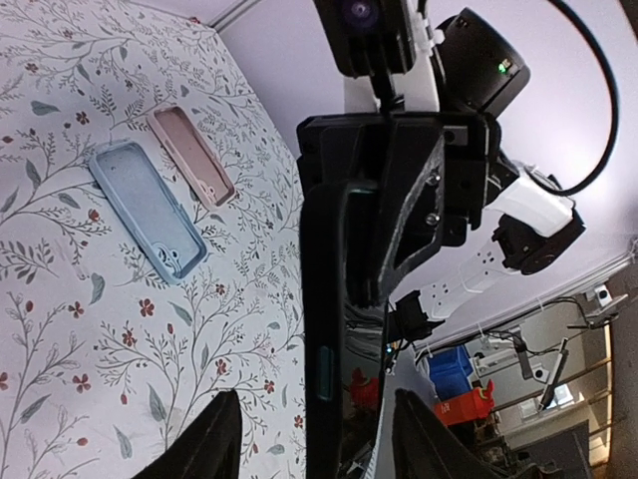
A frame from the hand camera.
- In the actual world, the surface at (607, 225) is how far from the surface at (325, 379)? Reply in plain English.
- distance from the surface at (607, 225) to the surface at (325, 379) is roughly 0.957 m
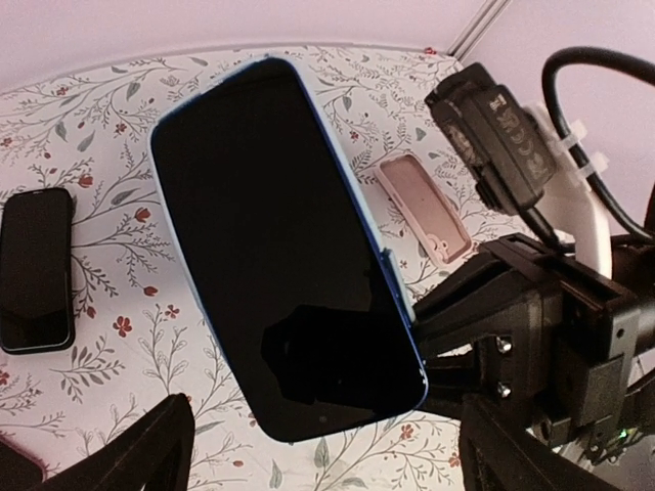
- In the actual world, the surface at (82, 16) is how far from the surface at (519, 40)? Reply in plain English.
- distance from the surface at (82, 16) to the surface at (519, 40) is roughly 0.765 m
